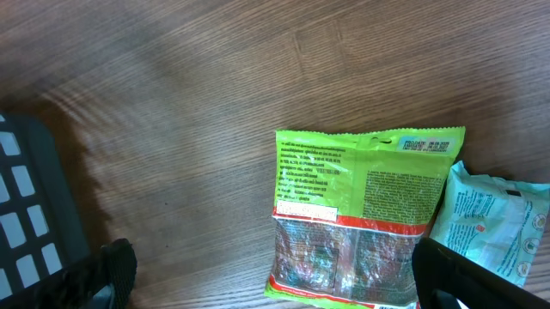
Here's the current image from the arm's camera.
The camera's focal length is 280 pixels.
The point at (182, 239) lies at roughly 0.280 m from the camera.
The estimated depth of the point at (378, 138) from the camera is 0.216 m.
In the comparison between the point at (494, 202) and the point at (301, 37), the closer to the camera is the point at (494, 202).
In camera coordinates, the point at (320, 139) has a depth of 0.224 m.
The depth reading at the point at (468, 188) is 0.205 m.
